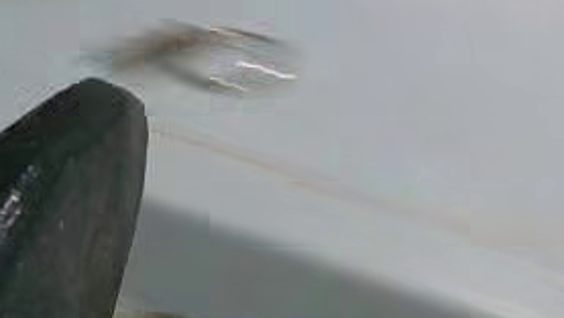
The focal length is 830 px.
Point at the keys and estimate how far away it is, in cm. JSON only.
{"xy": [200, 54], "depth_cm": 31.6}
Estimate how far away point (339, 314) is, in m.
0.21
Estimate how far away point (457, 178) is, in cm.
25.6
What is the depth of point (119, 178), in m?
0.09
